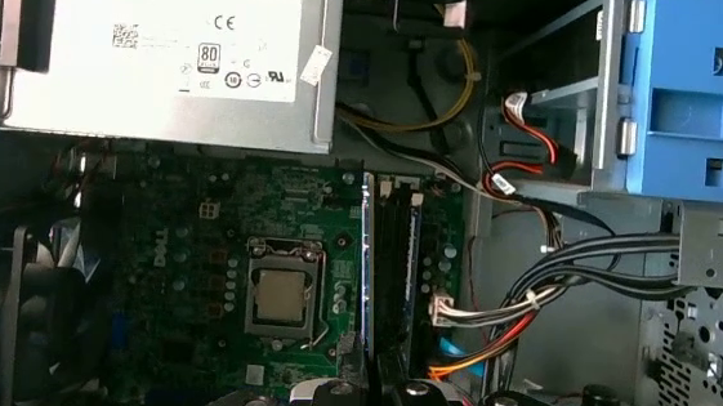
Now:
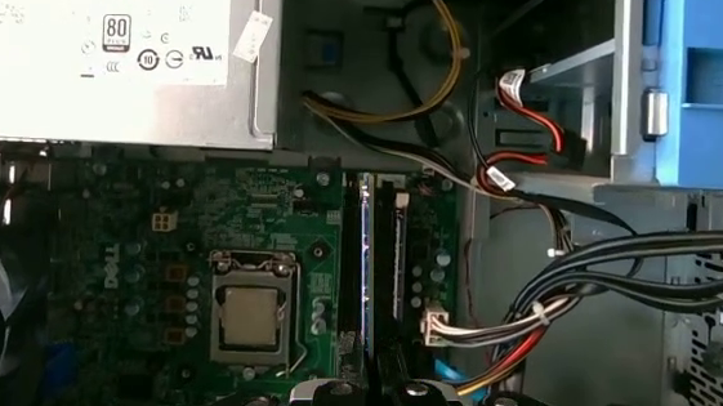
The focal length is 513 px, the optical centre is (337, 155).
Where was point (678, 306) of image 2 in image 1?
[649, 294]
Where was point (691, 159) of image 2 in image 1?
[653, 174]
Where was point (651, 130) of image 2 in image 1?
[623, 151]
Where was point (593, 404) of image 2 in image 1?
[576, 382]
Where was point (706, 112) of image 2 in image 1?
[666, 139]
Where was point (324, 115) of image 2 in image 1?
[352, 123]
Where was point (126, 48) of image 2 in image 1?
[216, 70]
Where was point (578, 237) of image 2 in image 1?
[567, 236]
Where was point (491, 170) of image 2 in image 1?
[496, 177]
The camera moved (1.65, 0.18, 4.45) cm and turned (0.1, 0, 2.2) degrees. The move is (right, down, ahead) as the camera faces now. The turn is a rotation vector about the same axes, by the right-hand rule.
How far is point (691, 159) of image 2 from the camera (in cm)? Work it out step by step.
In image 1: (653, 174)
Lens distortion: small
Without the rotation = (653, 174) rotated by (-0.1, 0, -2.2) degrees = (654, 163)
Shift in x = 654 - 691 = -37 px
Pixels from centre = 654 - 337 = 317 px
Depth = (focal length · move right - pixels from centre · move ahead) / shift = (513 · 1.65 - 317 · 4.45) / (-37) = (846.45 - 1410.65) / (-37) = -564.2 / (-37) = 15.2 cm
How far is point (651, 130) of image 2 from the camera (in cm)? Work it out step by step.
In image 1: (623, 151)
Lens distortion: small
Without the rotation = (623, 151) rotated by (-0.1, 0, -2.2) degrees = (623, 141)
Shift in x = 623 - 651 = -28 px
Pixels from centre = 623 - 337 = 286 px
Depth = (focal length · move right - pixels from centre · move ahead) / shift = (513 · 1.65 - 286 · 4.45) / (-28) = (846.45 - 1272.7) / (-28) = -426.25 / (-28) = 15.2 cm
